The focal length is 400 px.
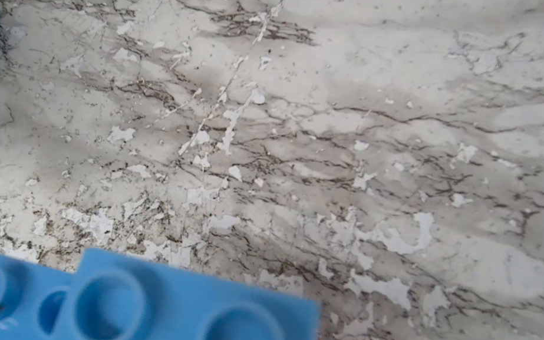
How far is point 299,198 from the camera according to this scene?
0.681ft

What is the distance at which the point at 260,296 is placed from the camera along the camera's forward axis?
46mm

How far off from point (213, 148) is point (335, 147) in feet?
0.209

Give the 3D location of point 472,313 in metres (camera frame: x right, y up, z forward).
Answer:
(0.081, -0.057, 0.184)

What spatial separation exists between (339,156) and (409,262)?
0.194ft

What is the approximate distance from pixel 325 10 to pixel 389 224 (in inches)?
5.45

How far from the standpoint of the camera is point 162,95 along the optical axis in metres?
0.240

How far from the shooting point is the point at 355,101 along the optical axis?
0.787 feet

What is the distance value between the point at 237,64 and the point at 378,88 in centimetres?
8.0

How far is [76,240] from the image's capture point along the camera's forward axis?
0.620ft

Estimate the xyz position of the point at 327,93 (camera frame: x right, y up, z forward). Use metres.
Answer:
(0.028, 0.038, 0.242)

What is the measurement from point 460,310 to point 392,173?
66 mm

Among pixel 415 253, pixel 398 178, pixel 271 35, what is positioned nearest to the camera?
pixel 415 253

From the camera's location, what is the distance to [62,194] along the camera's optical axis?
0.665 feet

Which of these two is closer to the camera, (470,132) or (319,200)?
(319,200)

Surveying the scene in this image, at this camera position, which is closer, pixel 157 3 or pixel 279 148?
pixel 279 148

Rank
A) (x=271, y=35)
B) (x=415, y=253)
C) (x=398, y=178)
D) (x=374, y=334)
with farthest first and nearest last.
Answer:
(x=271, y=35)
(x=398, y=178)
(x=415, y=253)
(x=374, y=334)

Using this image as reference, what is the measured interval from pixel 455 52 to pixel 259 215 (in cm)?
14.2

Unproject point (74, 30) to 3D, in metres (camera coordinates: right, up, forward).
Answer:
(-0.138, 0.091, 0.267)

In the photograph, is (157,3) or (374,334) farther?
(157,3)

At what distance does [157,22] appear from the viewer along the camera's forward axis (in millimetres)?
271

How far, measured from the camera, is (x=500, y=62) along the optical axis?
10.06 inches

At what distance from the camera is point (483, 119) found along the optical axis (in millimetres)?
236
